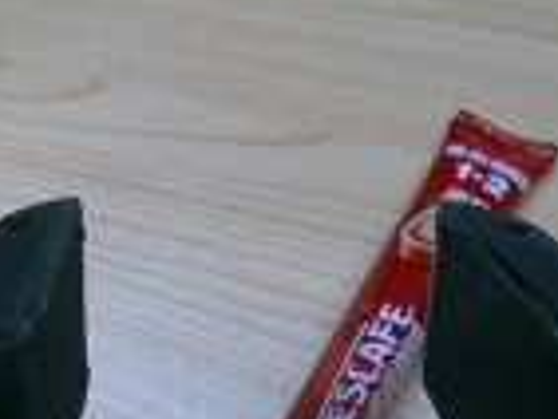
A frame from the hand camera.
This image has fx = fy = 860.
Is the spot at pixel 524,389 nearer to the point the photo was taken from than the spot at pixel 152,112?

yes

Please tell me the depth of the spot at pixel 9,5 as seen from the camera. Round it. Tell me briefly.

Maybe 0.26m.

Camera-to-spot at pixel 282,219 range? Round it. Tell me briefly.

0.21m or so.

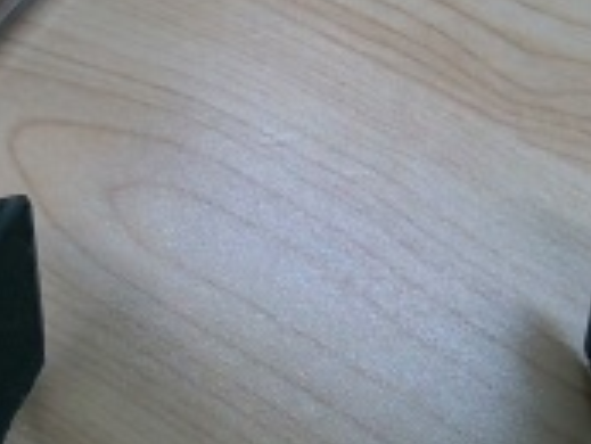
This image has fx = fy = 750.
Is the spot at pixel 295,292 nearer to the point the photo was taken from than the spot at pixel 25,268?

no

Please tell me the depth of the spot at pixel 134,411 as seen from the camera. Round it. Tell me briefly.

Maybe 0.10m.

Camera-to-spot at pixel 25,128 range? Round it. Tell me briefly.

0.12m or so.

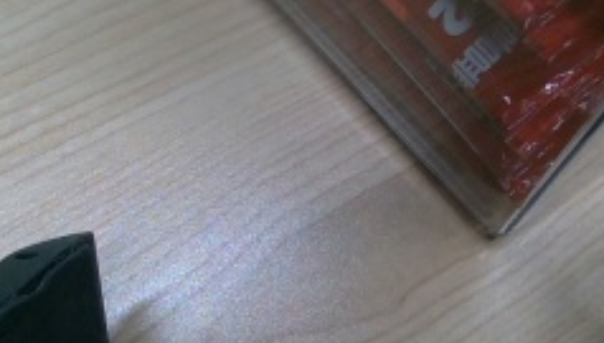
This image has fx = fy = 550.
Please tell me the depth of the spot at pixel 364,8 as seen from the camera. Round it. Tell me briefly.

Maybe 0.15m.

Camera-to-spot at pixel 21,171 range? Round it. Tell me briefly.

0.14m or so.

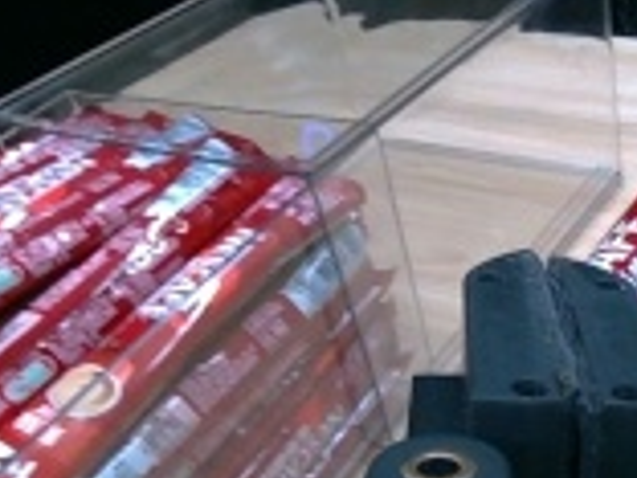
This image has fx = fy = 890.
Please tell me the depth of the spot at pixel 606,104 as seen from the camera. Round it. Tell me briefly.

Maybe 0.37m.

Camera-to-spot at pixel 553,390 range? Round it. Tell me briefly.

0.08m or so.

